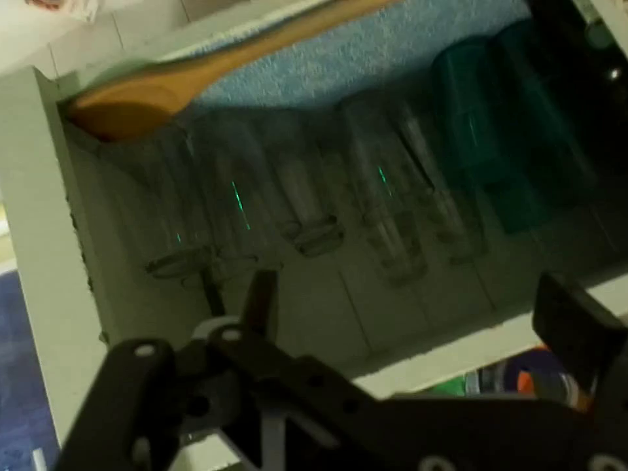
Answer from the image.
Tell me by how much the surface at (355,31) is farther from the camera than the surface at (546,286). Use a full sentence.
How much farther the surface at (355,31) is than the surface at (546,286) from the camera: 282 millimetres.
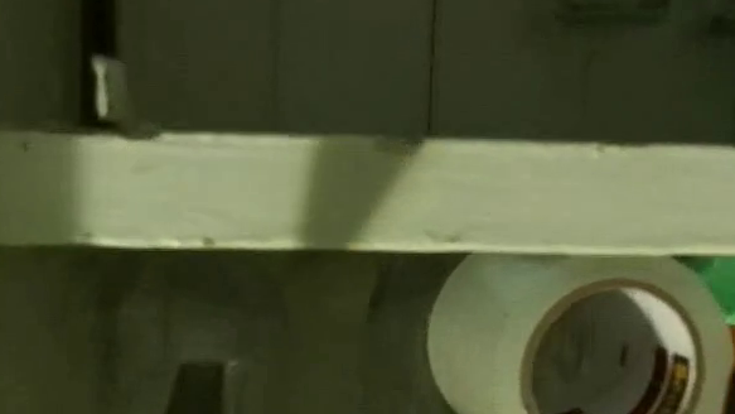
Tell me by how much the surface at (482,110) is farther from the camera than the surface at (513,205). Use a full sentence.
How much farther the surface at (482,110) is than the surface at (513,205) from the camera: 329 millimetres.
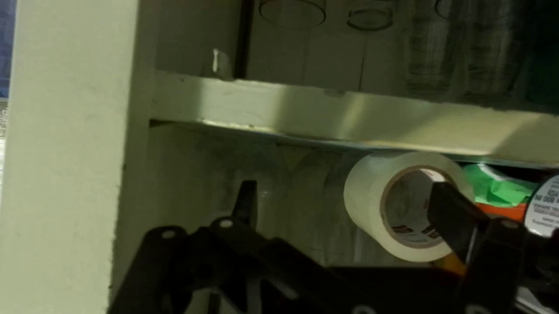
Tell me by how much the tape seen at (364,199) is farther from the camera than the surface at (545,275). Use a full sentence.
How much farther the tape seen at (364,199) is than the surface at (545,275) from the camera: 68 millimetres.
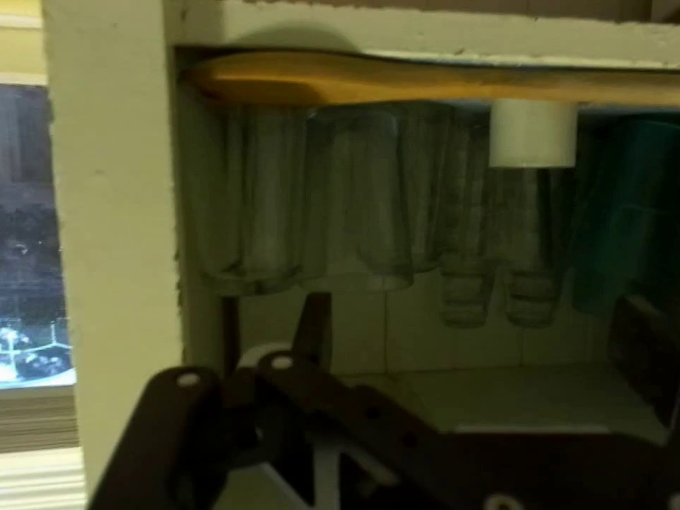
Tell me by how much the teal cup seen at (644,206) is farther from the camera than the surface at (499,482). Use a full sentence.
How much farther the teal cup seen at (644,206) is than the surface at (499,482) from the camera: 377 millimetres.
